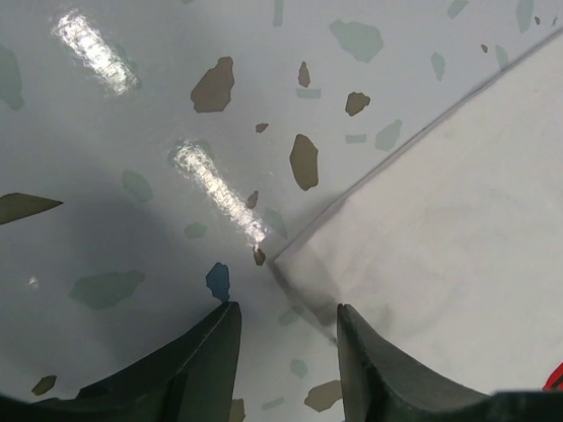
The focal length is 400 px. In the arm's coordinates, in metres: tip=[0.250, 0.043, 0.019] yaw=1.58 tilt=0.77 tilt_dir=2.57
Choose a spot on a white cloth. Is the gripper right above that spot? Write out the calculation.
White cloth: pixel (475, 251)
Going straight down, the gripper lands at: (272, 300)
Offset right in the image ≈ 0.120 m
Offset up in the image ≈ 0.007 m
Image right, in the arm's axes = (cos(yaw), sin(yaw)) = (cos(1.58), sin(1.58)) = (-0.009, 1.000)
Image up, in the arm's axes = (-sin(yaw), cos(yaw)) = (-1.000, -0.009)
Move = offset right × image right + offset up × image up = 0.120 × (-0.009, 1.000) + 0.007 × (-1.000, -0.009) = (-0.008, 0.120) m
New position = tip + move = (0.250, 0.043) + (-0.008, 0.120) = (0.242, 0.163) m
Distance to move = √((-0.008)² + 0.120²) = 0.120 m
Lined up (within 0.02 m)? 0.120 ≥ 0.02, so no
